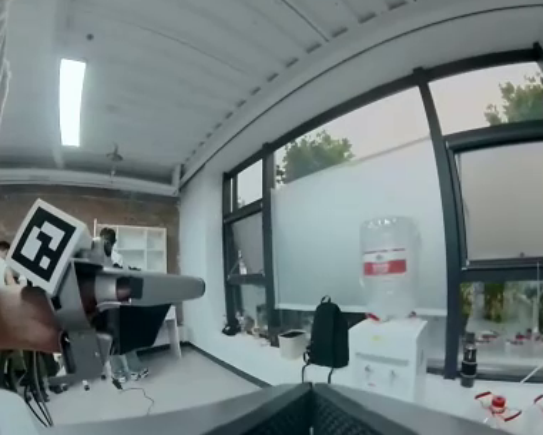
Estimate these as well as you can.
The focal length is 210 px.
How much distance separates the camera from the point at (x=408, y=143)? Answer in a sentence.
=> It's 1.40m away.
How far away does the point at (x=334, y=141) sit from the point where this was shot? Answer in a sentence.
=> Its depth is about 1.94m.
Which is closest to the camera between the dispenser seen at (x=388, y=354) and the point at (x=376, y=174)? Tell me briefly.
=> The dispenser seen at (x=388, y=354).
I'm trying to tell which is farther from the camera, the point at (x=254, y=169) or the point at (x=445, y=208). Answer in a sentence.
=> That would be the point at (x=254, y=169).
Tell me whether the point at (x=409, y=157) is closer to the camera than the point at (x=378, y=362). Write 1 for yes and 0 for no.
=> 0
